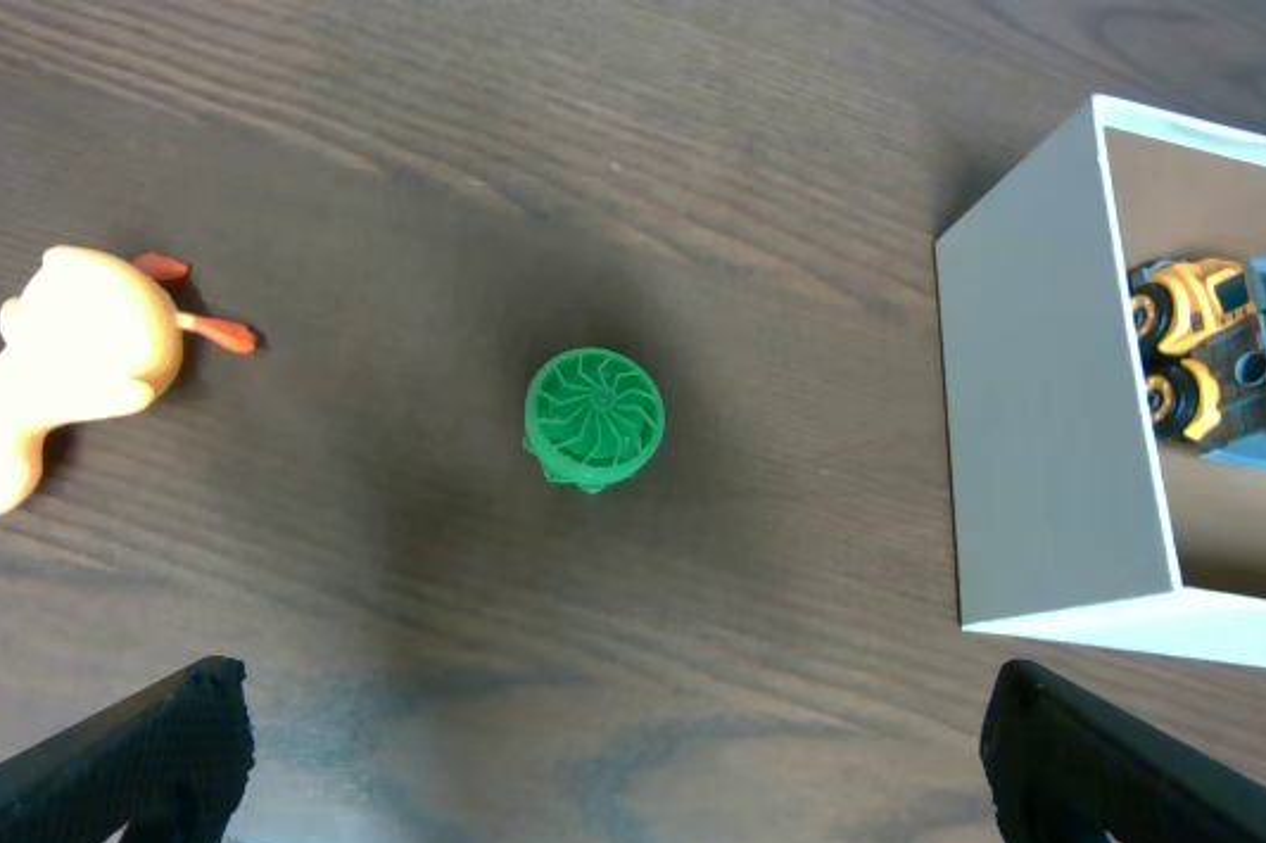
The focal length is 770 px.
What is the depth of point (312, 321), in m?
0.298
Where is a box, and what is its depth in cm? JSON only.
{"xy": [1141, 547], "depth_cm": 23.0}
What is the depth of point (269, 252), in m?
0.304
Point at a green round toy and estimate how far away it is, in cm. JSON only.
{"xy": [592, 395], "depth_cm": 28.3}
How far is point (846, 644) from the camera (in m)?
0.300
